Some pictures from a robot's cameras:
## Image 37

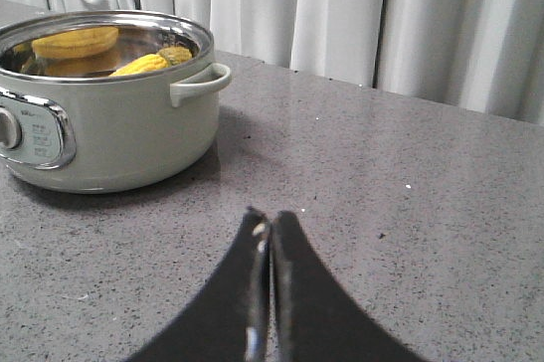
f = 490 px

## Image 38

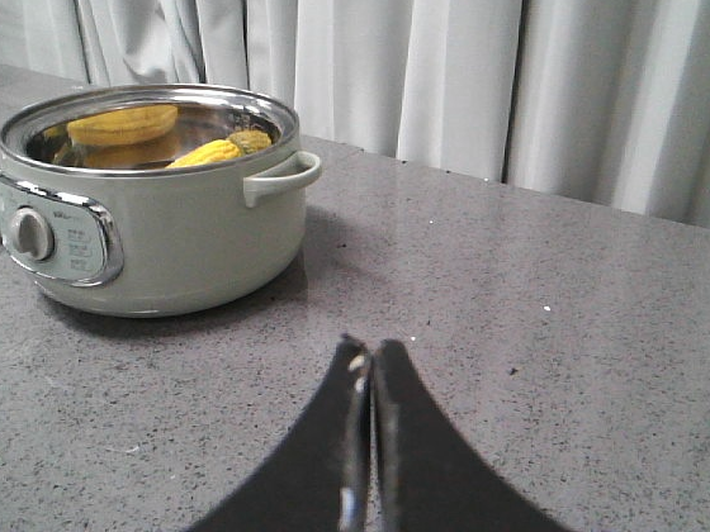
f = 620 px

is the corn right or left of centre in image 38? Left.
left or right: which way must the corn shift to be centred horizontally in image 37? Right.
